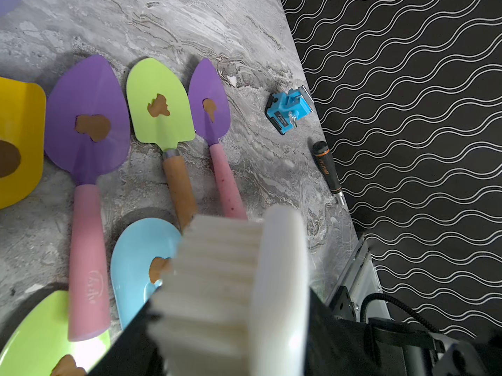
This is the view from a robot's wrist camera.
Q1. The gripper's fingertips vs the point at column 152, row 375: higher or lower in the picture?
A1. Higher.

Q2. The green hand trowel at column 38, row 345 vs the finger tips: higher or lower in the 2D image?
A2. Lower.

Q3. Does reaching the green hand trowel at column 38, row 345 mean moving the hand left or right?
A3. Left.

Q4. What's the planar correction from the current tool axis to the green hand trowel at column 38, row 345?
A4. Left 13.2 cm / down 8.4 cm.

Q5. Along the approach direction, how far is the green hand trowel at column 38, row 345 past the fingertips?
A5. Approximately 2.7 cm.

